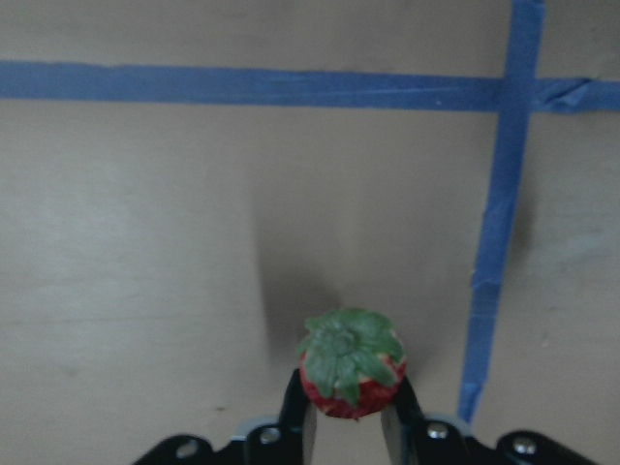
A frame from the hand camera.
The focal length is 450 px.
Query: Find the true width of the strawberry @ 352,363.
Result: Approximately 1.2 in
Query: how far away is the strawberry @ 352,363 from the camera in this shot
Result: Approximately 5.1 in
